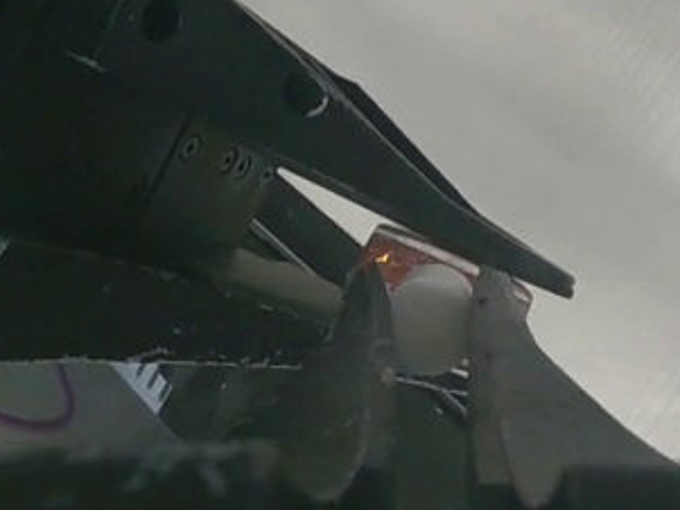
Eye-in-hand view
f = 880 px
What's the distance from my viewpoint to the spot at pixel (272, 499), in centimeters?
3.8 centimeters
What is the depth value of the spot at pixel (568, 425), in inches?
3.3 inches
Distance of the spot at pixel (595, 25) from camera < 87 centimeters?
yes
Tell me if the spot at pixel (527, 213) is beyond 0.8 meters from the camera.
no
